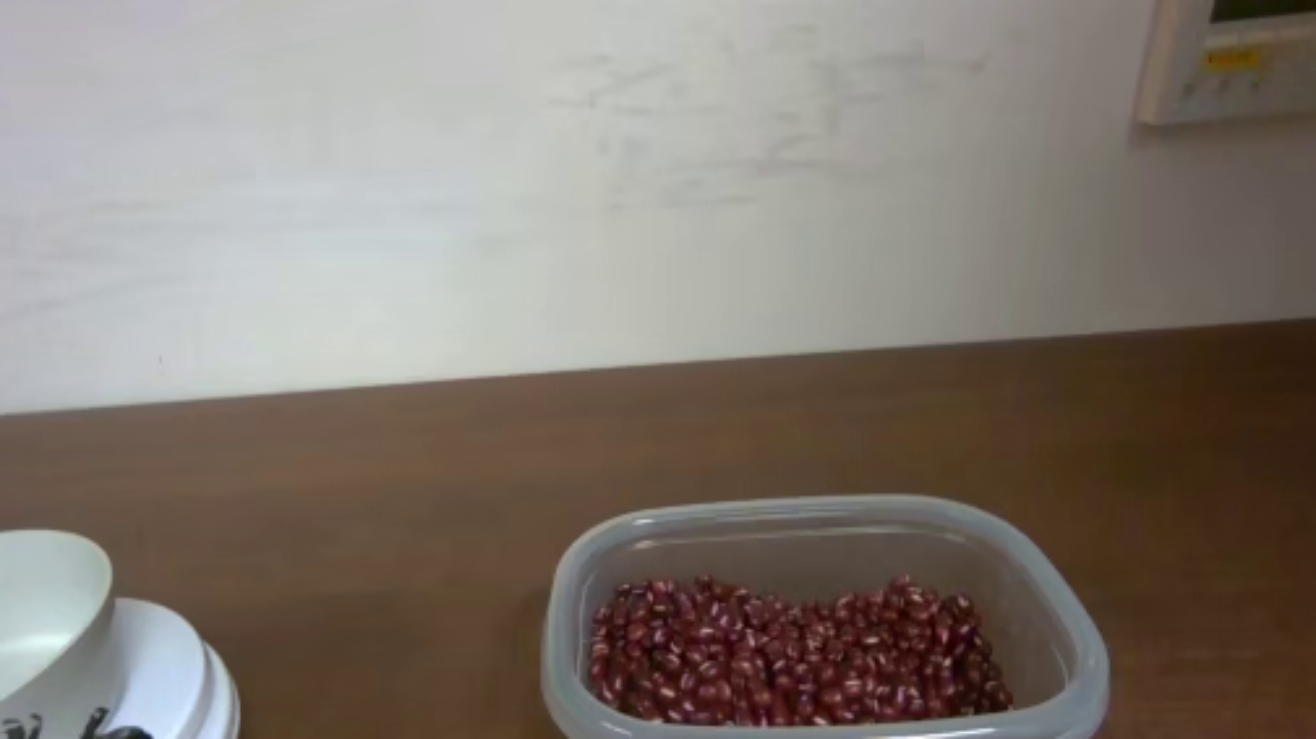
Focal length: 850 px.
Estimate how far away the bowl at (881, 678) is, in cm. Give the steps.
Real size ≈ 15.5 cm
Edge pixels: (544, 678), (1108, 678)
Size in pixels = 1108 - 544 = 564 px
Depth = focal length * real size / size in pixels = 850 * 15.5 / 564 = 23.4 cm
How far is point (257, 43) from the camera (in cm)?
52.8
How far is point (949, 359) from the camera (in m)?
0.587
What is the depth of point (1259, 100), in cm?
51.0
